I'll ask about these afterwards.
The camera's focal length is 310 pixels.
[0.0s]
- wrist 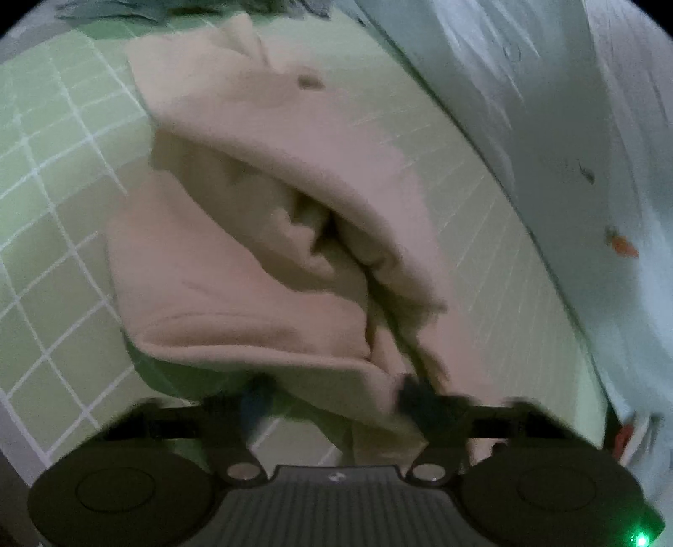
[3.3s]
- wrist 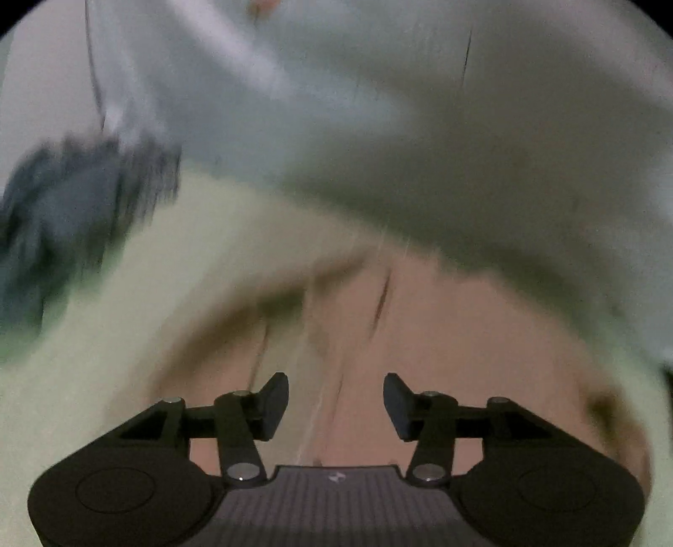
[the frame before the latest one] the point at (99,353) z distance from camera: 12.4 centimeters
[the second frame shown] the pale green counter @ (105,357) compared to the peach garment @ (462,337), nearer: The pale green counter
